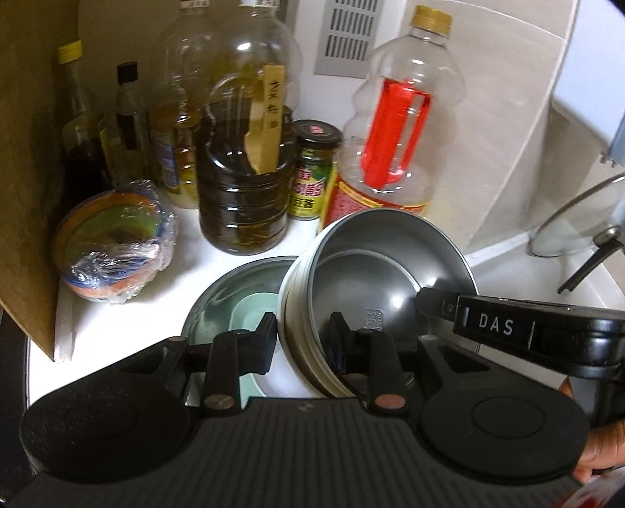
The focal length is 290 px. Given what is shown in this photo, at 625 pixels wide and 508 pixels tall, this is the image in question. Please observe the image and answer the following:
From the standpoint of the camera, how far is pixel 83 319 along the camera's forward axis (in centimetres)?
24.8

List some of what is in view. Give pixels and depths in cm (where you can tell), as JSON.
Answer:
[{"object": "plastic-wrapped bowl", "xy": [113, 250], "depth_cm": 22.4}, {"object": "white countertop", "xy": [117, 312], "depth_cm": 26.4}, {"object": "glass pot lid", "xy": [577, 223]}, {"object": "small sauce jar", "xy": [312, 172], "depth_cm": 34.5}]

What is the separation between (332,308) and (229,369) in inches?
4.54

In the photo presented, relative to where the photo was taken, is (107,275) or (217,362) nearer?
(217,362)

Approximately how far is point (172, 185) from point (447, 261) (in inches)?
13.36

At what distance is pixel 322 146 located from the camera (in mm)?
323

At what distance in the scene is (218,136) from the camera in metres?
0.252

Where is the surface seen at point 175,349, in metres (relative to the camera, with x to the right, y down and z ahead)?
(-0.042, 0.033, 0.083)

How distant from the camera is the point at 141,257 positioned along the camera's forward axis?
0.758 feet

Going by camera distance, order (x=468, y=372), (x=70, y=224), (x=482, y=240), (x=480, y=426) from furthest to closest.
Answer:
1. (x=482, y=240)
2. (x=70, y=224)
3. (x=468, y=372)
4. (x=480, y=426)

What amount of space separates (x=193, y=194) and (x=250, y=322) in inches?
7.78

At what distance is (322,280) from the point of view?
18.4 centimetres

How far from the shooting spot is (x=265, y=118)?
0.227m

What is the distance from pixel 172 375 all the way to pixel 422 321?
0.542ft

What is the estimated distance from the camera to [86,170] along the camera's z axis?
11.69 inches

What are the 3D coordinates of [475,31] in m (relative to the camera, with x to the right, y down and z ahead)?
(0.182, -0.229, 0.204)

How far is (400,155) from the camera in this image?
24.1 cm

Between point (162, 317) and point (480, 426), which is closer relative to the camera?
point (480, 426)
